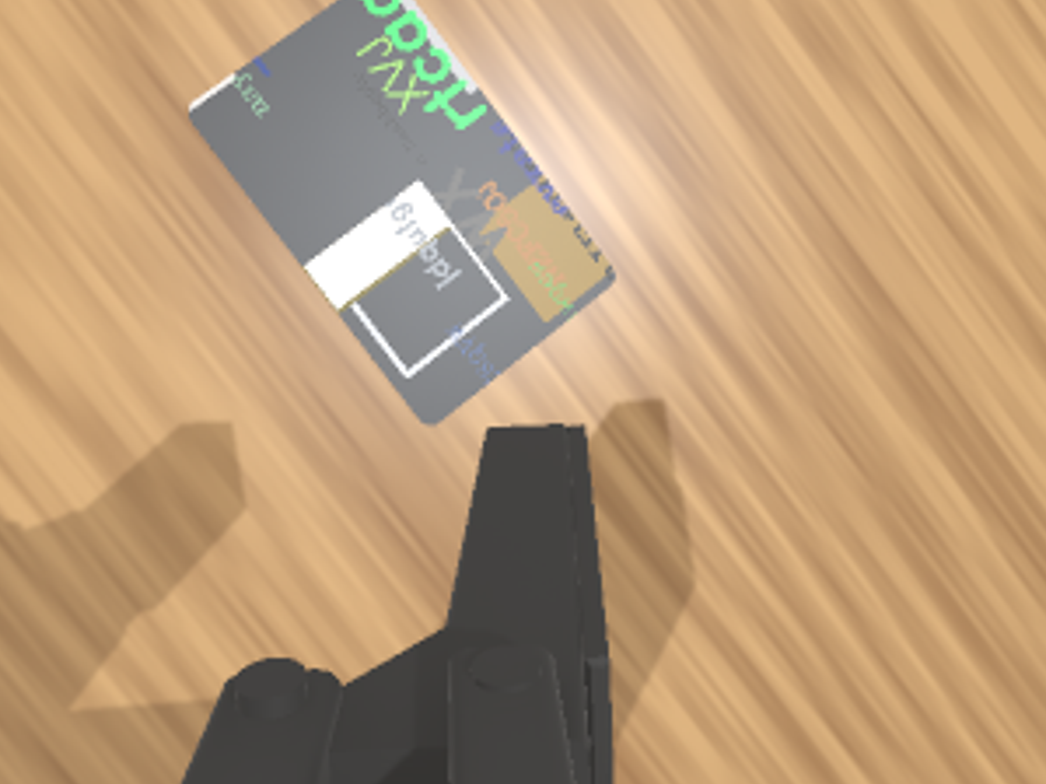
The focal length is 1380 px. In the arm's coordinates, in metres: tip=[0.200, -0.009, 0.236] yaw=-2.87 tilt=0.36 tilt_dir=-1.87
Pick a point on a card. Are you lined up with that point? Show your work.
Card: at (404, 197)
Spot straight below the gripper: (572, 368)
Error right in the picture ≈ -0.036 m
Error up in the picture ≈ 0.039 m
Picture right, in the arm's axes = (cos(yaw), sin(yaw)) = (cos(-2.87), sin(-2.87)) = (-0.963, -0.268)
Picture up, in the arm's axes = (-sin(yaw), cos(yaw)) = (0.268, -0.963)
Move = error right × picture right + error up × picture up = -0.036 × (-0.963, -0.268) + 0.039 × (0.268, -0.963) = (0.045, -0.028) m
New position = tip + move = (0.200, -0.009) + (0.045, -0.028) = (0.245, -0.037) m
Length of the move = √(0.045² + (-0.028)²) = 0.053 m
Lined up (within 0.02 m)? 0.053 ≥ 0.02, so no
